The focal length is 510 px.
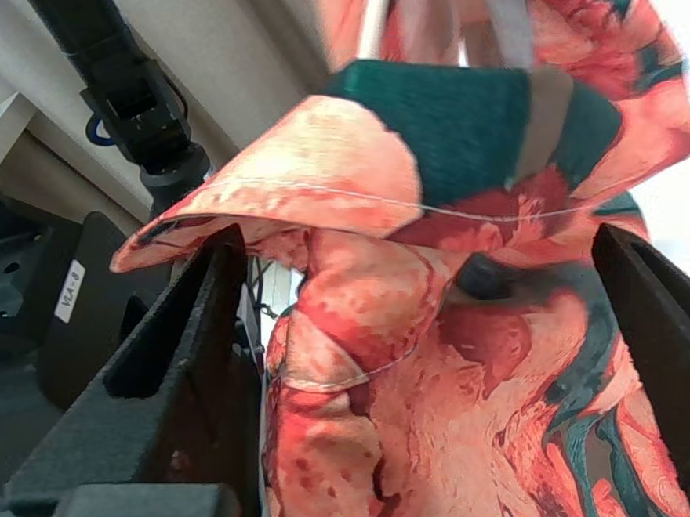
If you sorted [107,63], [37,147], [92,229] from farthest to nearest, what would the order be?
[37,147]
[107,63]
[92,229]

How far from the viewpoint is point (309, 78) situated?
3.609ft

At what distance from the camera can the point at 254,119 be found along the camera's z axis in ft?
3.63

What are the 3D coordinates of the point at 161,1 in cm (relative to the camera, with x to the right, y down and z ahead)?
(-33.1, -46.8, 93.6)

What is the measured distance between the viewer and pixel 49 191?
1414 mm

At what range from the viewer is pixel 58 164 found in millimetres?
1397

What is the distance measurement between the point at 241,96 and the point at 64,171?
2.105ft

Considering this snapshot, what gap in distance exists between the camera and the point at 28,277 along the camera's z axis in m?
0.29

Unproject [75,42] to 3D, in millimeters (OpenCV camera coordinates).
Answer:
(-240, -193, 466)

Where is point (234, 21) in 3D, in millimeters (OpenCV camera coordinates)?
(-213, -462, 995)

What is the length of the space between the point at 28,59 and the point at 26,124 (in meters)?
0.15

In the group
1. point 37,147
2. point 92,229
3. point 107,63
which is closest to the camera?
point 92,229

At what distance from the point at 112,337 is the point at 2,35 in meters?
1.17

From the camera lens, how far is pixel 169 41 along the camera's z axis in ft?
3.21

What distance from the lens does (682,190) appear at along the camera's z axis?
1.262 feet

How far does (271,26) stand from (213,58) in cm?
13.4

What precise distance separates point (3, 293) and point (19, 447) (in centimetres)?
8.8

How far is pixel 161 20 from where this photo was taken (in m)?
0.95

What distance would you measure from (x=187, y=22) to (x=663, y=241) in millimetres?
914

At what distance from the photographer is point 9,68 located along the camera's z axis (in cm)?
122.2

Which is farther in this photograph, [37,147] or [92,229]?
[37,147]
